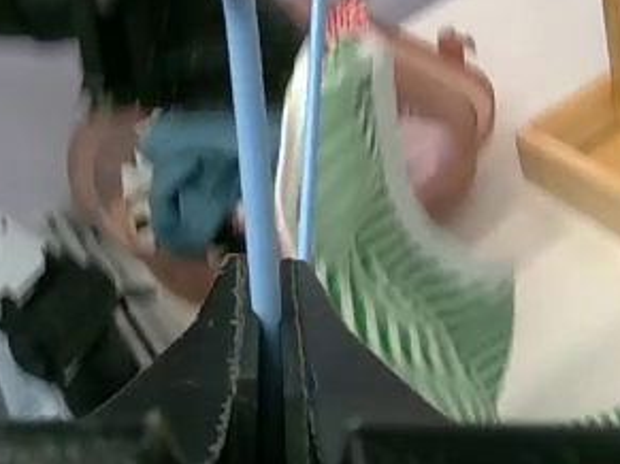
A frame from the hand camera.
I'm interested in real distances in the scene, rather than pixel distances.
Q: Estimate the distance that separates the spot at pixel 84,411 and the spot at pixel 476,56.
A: About 0.557 metres apart.
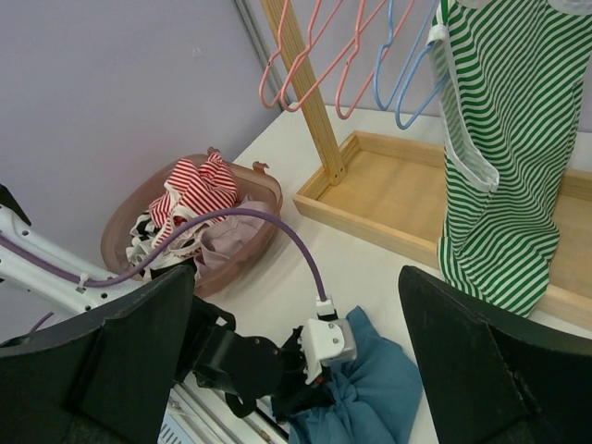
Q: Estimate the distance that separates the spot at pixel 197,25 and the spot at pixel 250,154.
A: About 0.344 metres apart.
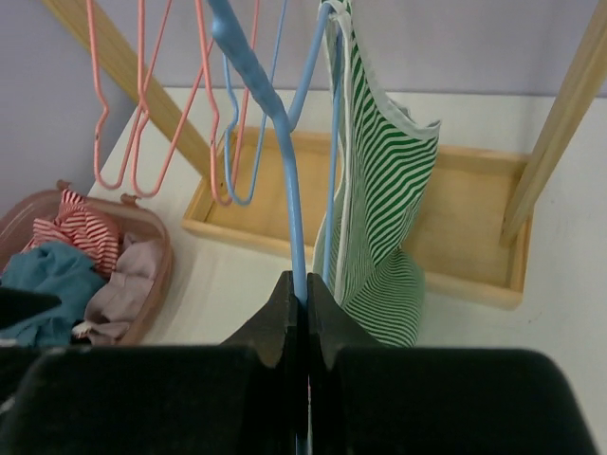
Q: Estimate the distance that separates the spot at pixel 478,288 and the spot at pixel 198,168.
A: About 0.498 metres apart.
